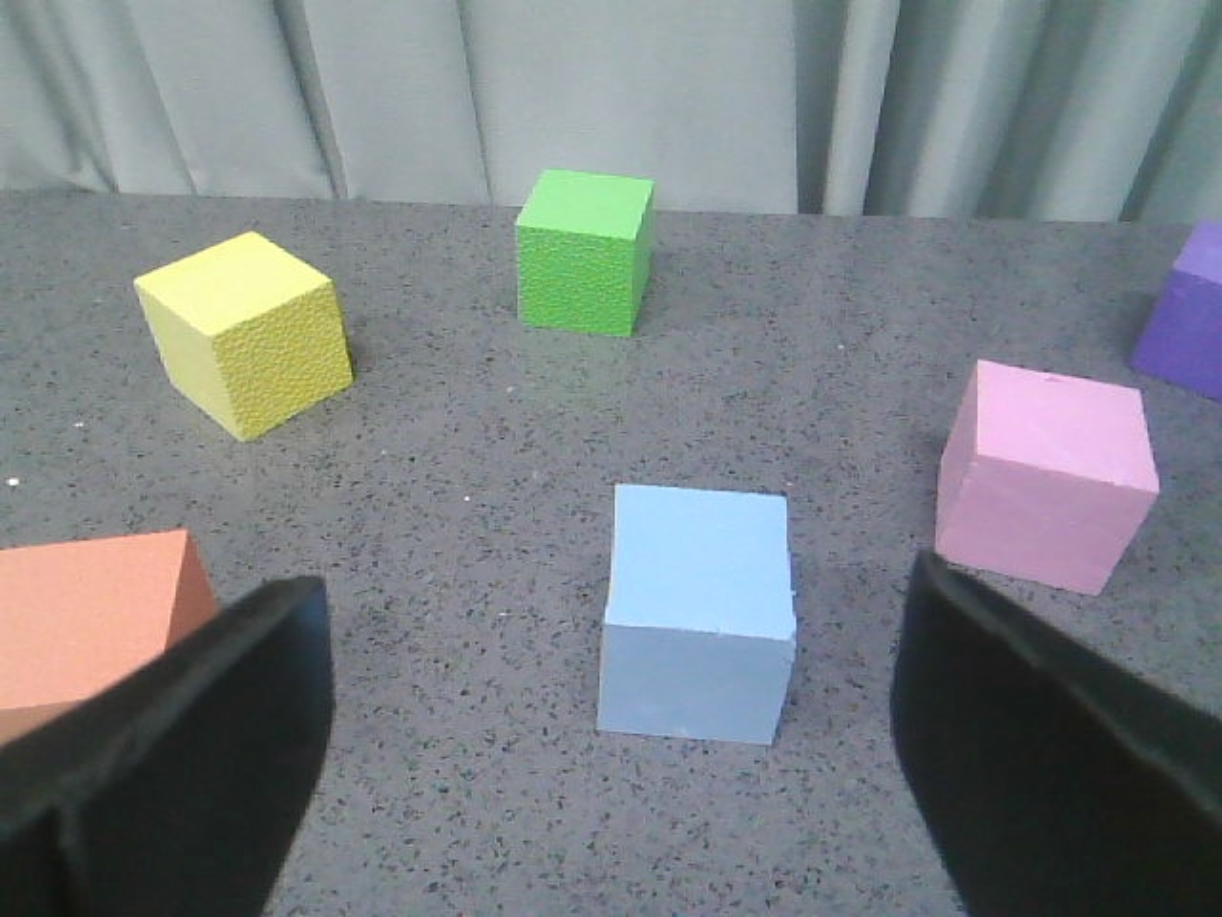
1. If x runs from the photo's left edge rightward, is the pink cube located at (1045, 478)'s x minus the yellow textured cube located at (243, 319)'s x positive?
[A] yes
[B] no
A
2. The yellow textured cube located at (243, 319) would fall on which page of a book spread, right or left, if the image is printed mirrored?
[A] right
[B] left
A
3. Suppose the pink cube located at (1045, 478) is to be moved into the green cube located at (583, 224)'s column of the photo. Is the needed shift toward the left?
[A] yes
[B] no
A
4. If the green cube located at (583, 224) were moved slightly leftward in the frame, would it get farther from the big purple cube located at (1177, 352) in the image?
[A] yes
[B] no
A
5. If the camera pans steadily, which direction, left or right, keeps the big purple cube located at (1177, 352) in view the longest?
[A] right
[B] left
A
